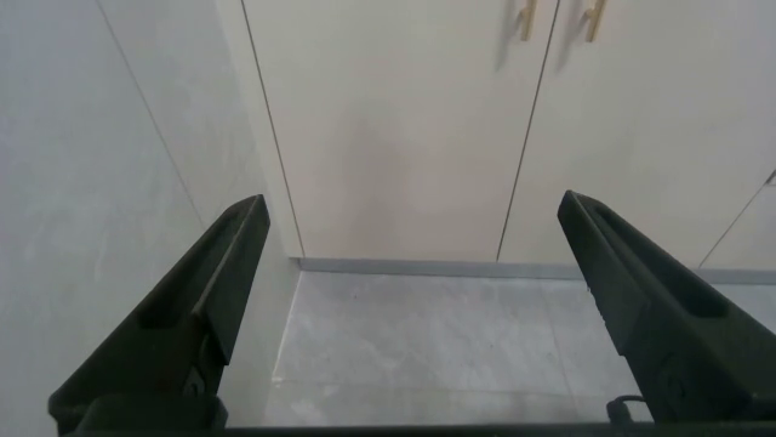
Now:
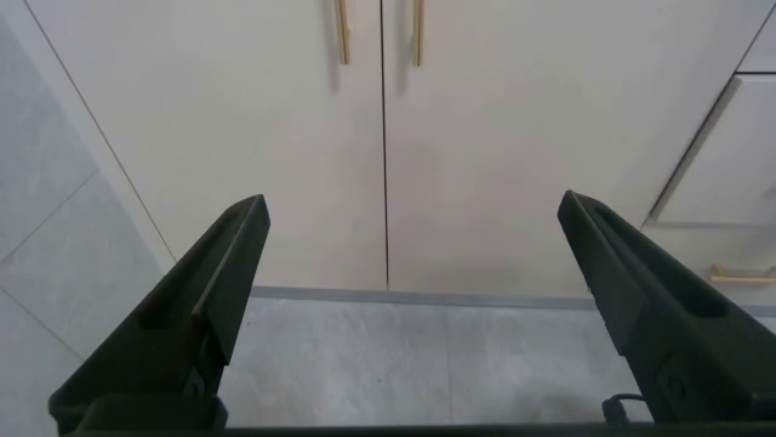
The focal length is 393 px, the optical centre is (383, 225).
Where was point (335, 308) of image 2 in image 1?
[435, 283]
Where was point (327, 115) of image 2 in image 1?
[487, 89]
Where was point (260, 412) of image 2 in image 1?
[385, 375]
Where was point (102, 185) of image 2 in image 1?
[255, 156]
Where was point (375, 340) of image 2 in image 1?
[479, 310]
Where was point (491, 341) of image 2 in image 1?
[587, 311]
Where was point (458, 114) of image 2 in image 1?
[606, 89]
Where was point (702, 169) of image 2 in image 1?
out of view
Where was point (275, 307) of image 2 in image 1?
[378, 282]
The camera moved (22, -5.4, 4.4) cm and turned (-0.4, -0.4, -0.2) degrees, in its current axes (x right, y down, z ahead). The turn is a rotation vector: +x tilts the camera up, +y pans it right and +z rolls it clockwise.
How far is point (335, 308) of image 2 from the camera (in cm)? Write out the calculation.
In image 1: (435, 283)
Lens distortion: small
With the camera's turn undone = (435, 283) rotated by (0.4, 0.4, 0.2) degrees = (438, 280)
Parallax in x = 438 - 335 = 103 px
Pixels from centre = 438 - 383 = 55 px
Depth = (focal length · move right - pixels from centre · move ahead) / parallax = (393 · 22 - 55 · 4.4) / 103 = (8646 - 242) / 103 = 8404 / 103 = 81.6 cm
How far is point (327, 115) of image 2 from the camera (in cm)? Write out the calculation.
In image 1: (487, 89)
Lens distortion: small
With the camera's turn undone = (487, 89) rotated by (0.4, 0.4, 0.2) degrees = (491, 86)
Parallax in x = 491 - 327 = 164 px
Pixels from centre = 491 - 383 = 108 px
Depth = (focal length · move right - pixels from centre · move ahead) / parallax = (393 · 22 - 108 · 4.4) / 164 = (8646 - 475.2) / 164 = 8170.8 / 164 = 49.8 cm
